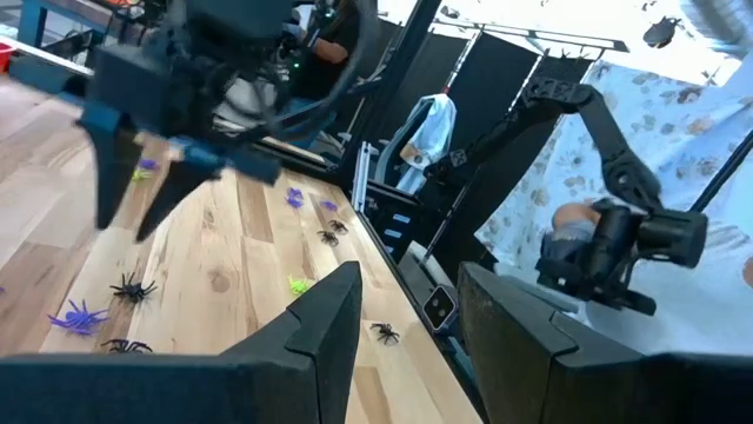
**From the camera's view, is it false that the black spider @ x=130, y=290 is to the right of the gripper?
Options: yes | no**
yes

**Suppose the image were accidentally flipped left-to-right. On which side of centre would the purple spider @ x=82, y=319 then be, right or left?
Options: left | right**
right

